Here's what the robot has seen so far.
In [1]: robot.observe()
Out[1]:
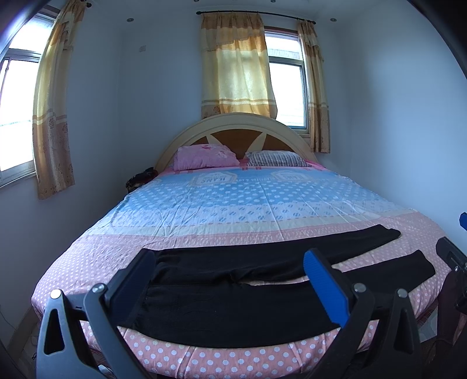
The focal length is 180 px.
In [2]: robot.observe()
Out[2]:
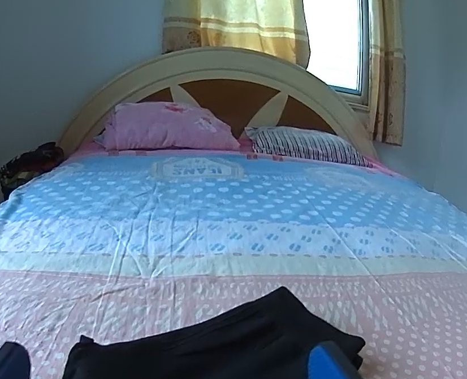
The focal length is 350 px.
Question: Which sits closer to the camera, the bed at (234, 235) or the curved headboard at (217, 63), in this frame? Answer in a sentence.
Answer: The bed is closer.

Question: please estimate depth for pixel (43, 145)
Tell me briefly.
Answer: 5.7 ft, roughly.

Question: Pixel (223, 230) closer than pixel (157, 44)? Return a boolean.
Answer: true

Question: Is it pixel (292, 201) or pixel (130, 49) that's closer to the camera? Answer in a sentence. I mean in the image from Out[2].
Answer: Pixel (292, 201) is in front.

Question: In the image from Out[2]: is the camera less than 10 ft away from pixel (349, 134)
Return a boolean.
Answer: true

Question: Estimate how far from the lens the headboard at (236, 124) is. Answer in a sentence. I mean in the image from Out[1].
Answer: That's 6.0 ft.

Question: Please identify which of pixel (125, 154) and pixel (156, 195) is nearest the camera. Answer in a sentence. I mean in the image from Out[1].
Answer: The nearer one is pixel (156, 195).

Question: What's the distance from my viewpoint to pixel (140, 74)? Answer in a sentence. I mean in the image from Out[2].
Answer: I'd say 5.9 ft.

